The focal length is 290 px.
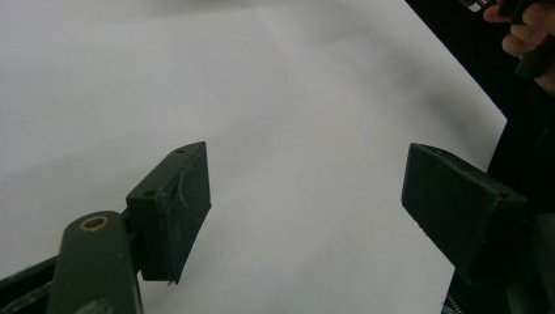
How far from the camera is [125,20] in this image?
0.186 m

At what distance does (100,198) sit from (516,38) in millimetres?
396

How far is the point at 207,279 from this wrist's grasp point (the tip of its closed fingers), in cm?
8.0

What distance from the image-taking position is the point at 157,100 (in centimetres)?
17.2

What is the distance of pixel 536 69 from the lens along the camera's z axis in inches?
11.70

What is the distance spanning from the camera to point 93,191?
5.27 inches

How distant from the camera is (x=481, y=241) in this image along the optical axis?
7.1 centimetres

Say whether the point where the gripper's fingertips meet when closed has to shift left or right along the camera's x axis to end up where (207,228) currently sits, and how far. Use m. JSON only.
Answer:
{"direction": "left", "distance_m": 0.048}

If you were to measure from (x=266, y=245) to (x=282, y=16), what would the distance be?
8.86 inches

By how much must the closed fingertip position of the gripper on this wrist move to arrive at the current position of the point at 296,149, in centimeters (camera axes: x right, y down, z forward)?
(0.4, -0.8, 10.0)

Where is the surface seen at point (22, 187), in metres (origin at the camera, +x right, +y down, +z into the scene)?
(-0.110, 0.013, 0.122)

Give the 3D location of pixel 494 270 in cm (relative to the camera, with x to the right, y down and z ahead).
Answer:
(5.6, 2.9, 7.3)

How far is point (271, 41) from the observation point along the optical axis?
25.5cm

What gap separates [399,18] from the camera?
0.439 metres

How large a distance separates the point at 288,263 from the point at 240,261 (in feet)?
0.101

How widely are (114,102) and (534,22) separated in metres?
0.357

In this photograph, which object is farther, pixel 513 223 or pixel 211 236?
pixel 211 236

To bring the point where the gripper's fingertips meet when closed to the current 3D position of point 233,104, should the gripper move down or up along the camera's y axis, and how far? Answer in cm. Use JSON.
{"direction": "up", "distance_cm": 4.0}

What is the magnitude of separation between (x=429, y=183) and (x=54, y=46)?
19.6 centimetres

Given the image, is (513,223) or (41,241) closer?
(513,223)

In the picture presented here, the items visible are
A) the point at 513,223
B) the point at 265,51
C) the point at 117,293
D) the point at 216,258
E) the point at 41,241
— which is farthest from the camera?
the point at 265,51

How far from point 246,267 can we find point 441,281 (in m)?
0.170

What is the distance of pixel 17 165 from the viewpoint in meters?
0.124

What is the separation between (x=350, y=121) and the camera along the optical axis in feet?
0.854

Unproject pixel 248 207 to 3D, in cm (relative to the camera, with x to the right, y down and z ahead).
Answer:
(-1.8, 3.0, 17.1)

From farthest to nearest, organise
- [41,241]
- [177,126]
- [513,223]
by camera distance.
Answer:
[177,126] → [41,241] → [513,223]
